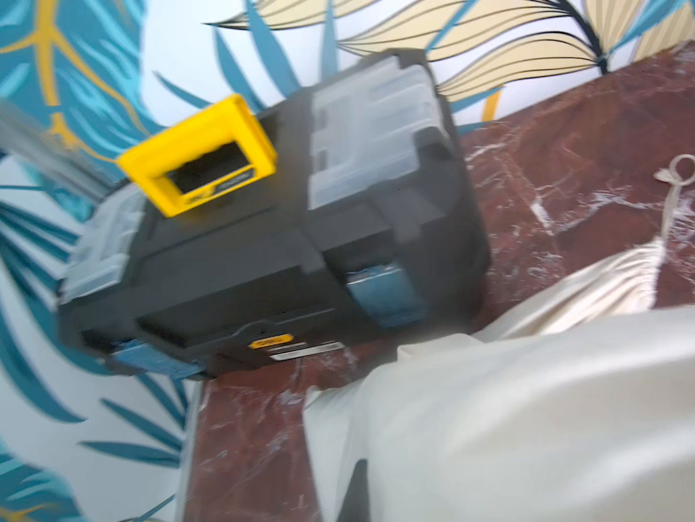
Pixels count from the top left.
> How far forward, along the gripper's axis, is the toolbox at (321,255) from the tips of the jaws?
Roughly 5.8 inches
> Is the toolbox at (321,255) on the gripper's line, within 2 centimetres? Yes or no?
No
